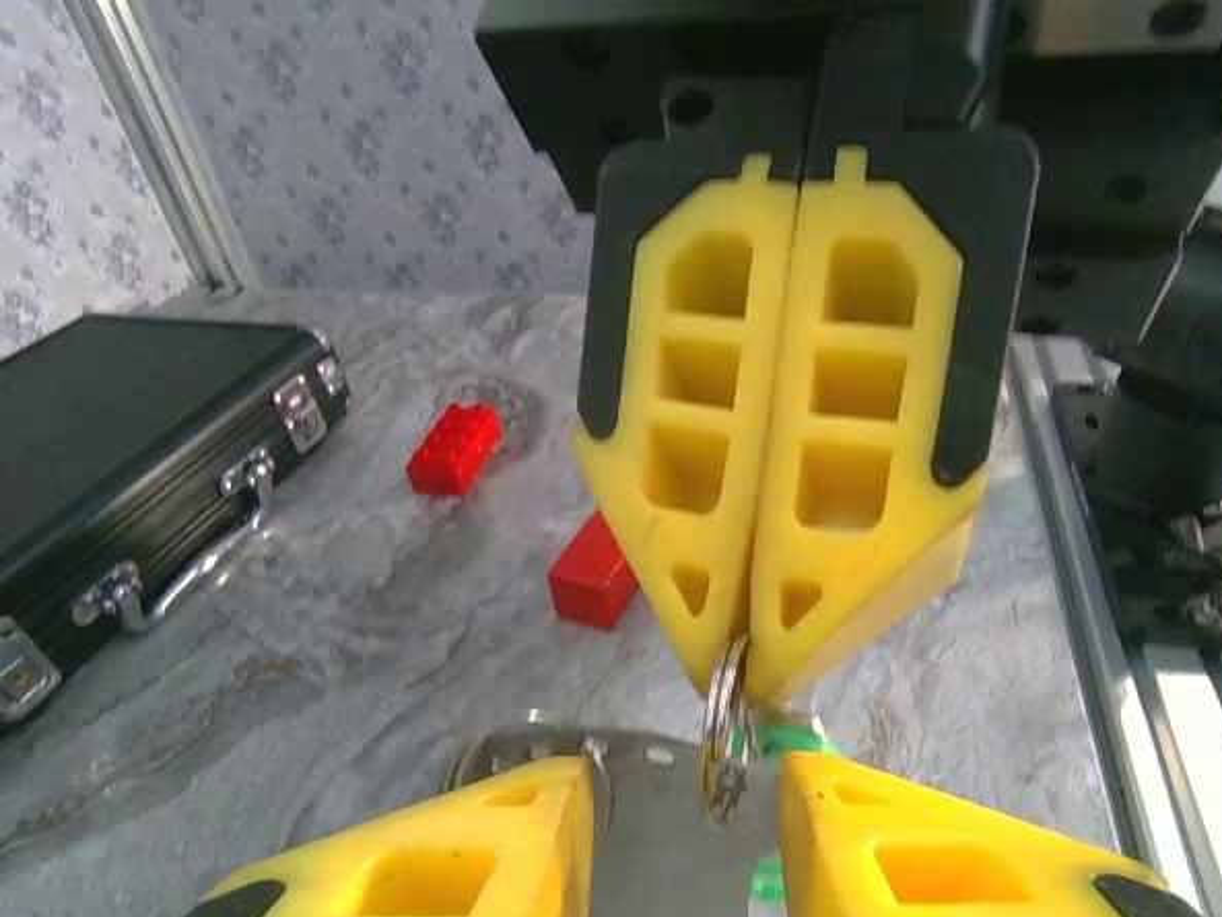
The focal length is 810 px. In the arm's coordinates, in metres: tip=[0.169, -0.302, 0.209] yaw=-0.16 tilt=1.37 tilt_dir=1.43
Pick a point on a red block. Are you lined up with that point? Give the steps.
Red block: pixel (592, 582)
Where the gripper would land if it went straight down: below the picture
Offset right in the picture ≈ -0.054 m
Offset up in the picture ≈ 0.210 m
Picture right, in the arm's axes = (cos(yaw), sin(yaw)) = (cos(-0.16), sin(-0.16)) = (0.987, -0.159)
Picture up, in the arm's axes = (-sin(yaw), cos(yaw)) = (0.159, 0.987)
Move = offset right × picture right + offset up × picture up = -0.054 × (0.987, -0.159) + 0.210 × (0.159, 0.987) = (-0.020, 0.216) m
New position = tip + move = (0.169, -0.302) + (-0.020, 0.216) = (0.149, -0.086) m
Length of the move = √((-0.020)² + 0.216²) = 0.217 m
Lined up (within 0.02 m)? 0.217 ≥ 0.02, so no
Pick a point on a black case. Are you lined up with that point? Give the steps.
Black case: pixel (153, 433)
Where the gripper would land if it went straight down: below the picture
Offset right in the picture ≈ -0.279 m
Offset up in the picture ≈ 0.288 m
Picture right, in the arm's axes = (cos(yaw), sin(yaw)) = (cos(-0.16), sin(-0.16)) = (0.987, -0.159)
Picture up, in the arm's axes = (-sin(yaw), cos(yaw)) = (0.159, 0.987)
Move = offset right × picture right + offset up × picture up = -0.279 × (0.987, -0.159) + 0.288 × (0.159, 0.987) = (-0.230, 0.329) m
New position = tip + move = (0.169, -0.302) + (-0.230, 0.329) = (-0.061, 0.027) m
Length of the move = √((-0.230)² + 0.329²) = 0.401 m
Lined up (within 0.02 m)? 0.401 ≥ 0.02, so no
